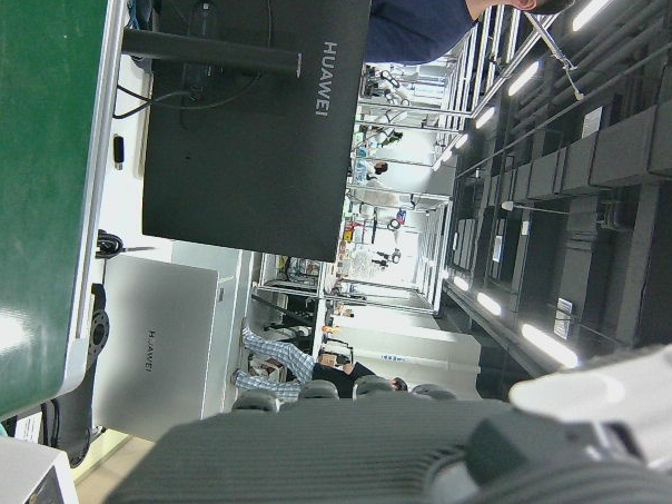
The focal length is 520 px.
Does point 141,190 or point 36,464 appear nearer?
point 36,464

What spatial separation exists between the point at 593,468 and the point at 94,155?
1.144ft

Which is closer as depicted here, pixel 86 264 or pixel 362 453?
pixel 362 453

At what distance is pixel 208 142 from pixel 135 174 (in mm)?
159

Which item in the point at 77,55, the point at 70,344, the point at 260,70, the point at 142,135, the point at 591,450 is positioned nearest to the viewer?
the point at 591,450

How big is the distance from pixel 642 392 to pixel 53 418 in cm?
89.8

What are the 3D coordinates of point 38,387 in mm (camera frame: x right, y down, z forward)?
(-203, 93, 348)

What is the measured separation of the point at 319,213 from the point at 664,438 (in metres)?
0.70

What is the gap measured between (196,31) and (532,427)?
0.79 metres

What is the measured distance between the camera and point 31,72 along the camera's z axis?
0.901 feet

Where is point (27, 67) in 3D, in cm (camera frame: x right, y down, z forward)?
(-16.3, -9.7, 27.1)

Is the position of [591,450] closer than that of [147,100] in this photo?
Yes

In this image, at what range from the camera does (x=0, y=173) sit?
261mm

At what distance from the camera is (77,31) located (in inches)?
12.03

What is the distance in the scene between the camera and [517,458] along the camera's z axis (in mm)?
75

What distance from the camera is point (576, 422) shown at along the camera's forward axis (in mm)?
83

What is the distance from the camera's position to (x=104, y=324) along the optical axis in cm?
79.6

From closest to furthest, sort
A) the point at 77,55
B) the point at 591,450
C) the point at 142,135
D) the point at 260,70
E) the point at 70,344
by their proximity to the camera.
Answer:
the point at 591,450, the point at 77,55, the point at 70,344, the point at 260,70, the point at 142,135

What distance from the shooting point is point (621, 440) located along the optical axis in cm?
8.2

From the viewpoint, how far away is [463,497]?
0.07m

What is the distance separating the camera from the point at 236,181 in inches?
30.58

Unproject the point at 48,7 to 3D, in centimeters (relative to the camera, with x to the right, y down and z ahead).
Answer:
(-15.5, -13.2, 27.7)

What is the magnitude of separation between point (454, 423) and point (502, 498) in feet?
0.10
